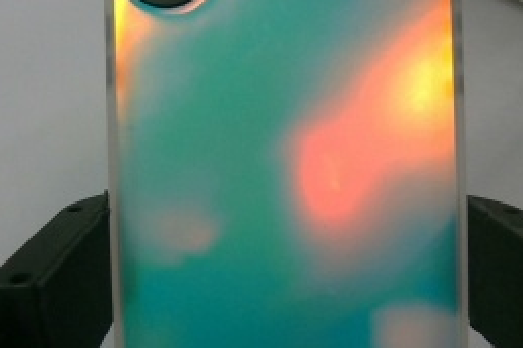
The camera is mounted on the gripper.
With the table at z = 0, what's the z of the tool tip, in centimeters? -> 7.8 centimetres.
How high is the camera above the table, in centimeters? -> 17.9 centimetres.
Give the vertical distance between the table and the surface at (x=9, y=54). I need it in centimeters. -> 0.0 centimetres.
